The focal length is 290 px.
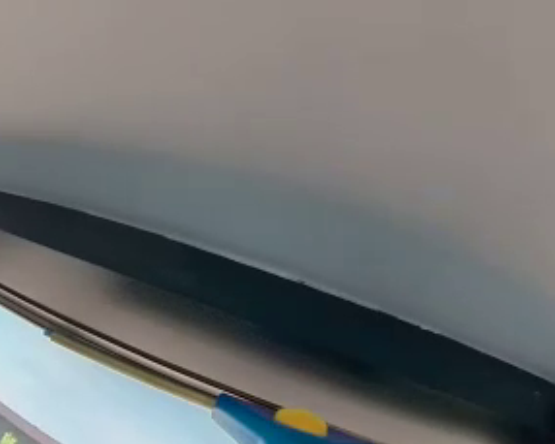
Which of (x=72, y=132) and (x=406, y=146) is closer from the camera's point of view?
(x=406, y=146)

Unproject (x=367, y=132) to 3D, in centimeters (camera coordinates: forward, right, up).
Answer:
(15.2, 4.5, 4.7)

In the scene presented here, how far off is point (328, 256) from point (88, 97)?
0.645ft

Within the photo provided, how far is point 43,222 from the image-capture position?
0.238 meters

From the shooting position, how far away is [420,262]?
0.164 m

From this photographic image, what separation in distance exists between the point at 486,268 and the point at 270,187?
13.6 centimetres

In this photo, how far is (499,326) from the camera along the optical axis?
157mm

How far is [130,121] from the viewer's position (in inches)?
7.52

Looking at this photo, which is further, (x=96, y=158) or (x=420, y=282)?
(x=96, y=158)

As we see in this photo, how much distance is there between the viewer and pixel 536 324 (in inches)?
5.77

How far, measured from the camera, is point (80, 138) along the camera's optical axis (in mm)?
208

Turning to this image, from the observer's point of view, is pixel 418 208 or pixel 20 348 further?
pixel 20 348

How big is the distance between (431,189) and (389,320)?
0.293 ft

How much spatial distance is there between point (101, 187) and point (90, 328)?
113mm

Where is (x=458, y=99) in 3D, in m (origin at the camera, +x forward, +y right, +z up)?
(0.132, 0.084, 0.064)

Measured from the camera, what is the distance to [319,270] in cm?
18.8

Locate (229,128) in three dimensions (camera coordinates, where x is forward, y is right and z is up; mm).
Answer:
(174, -27, 54)

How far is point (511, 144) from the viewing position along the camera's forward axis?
0.423ft

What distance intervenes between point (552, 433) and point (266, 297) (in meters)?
0.241

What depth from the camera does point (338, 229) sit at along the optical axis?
0.175m

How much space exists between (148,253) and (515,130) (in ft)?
0.776
